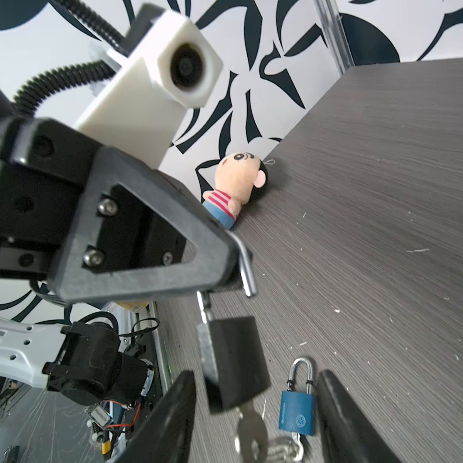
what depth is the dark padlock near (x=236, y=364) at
8.4 cm.
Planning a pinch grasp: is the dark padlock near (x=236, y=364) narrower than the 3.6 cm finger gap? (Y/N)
Y.
